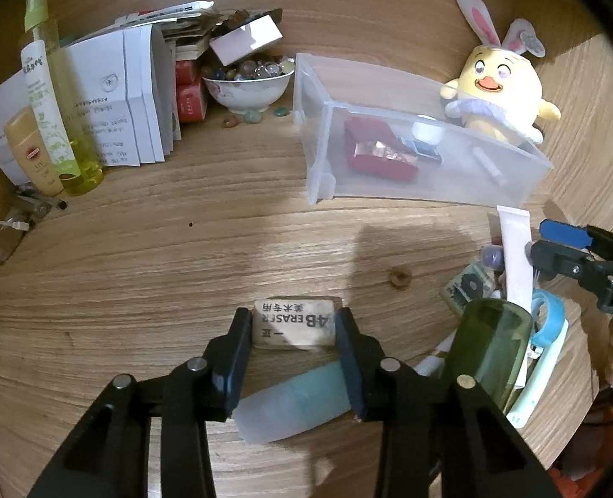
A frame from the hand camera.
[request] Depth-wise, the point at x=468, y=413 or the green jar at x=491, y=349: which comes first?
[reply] point at x=468, y=413
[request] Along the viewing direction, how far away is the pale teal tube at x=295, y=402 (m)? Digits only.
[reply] 0.094
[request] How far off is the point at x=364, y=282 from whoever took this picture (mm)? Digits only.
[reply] 151
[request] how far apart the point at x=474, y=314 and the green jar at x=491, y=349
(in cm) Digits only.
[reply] 1.9
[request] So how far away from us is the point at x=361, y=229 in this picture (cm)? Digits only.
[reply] 17.7
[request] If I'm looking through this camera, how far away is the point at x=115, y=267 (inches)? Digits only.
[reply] 5.3
